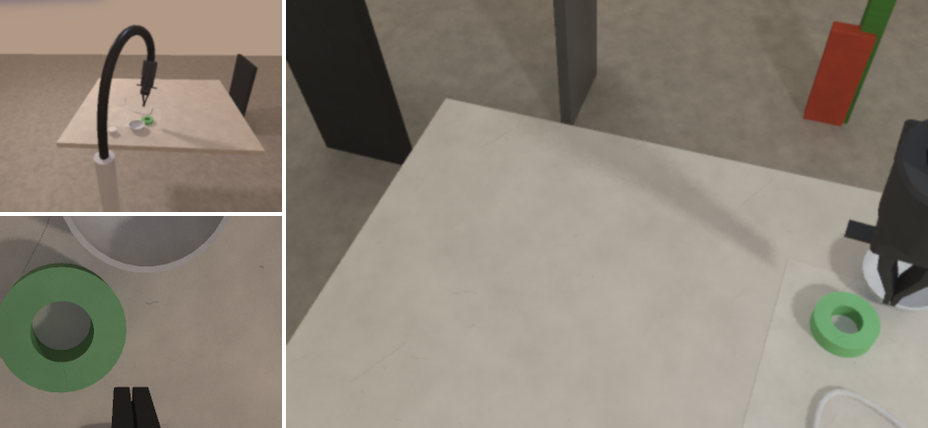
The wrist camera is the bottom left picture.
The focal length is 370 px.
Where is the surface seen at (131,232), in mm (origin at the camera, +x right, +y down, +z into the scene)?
(-5, -47, 194)

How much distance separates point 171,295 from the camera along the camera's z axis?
213 mm

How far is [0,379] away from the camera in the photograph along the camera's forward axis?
0.204 m

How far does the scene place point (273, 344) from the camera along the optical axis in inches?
9.26

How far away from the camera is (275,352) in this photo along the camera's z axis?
9.33 inches

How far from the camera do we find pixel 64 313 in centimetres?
20.2

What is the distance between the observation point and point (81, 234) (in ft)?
0.547

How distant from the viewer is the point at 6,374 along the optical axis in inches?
8.04

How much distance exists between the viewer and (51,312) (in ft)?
0.658

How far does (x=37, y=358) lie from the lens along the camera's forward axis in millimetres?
186
